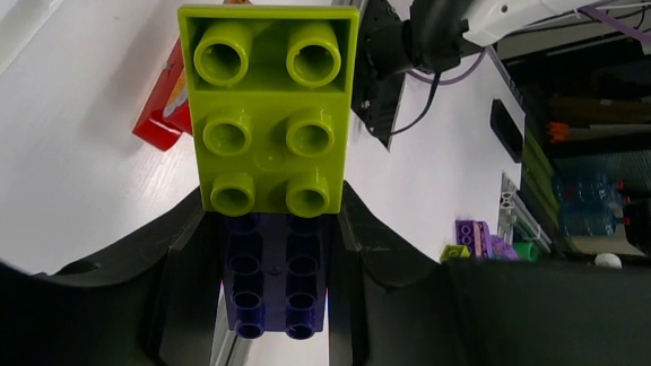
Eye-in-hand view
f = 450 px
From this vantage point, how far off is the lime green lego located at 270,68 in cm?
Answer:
9.1 centimetres.
